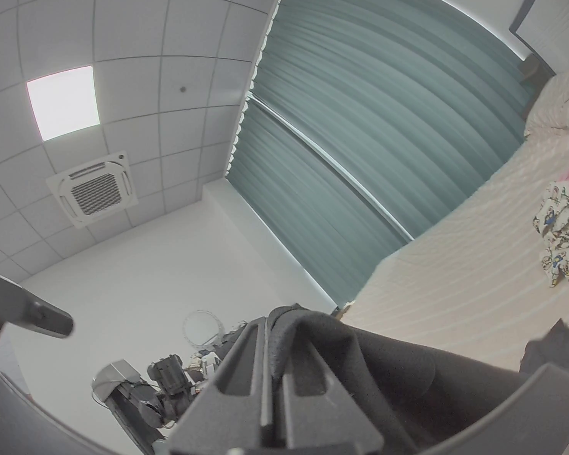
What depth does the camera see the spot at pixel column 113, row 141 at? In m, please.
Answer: 1.51 m
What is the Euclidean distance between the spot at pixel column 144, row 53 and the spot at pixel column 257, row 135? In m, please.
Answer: 1.69 m
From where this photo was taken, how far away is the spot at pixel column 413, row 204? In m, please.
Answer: 1.66 m
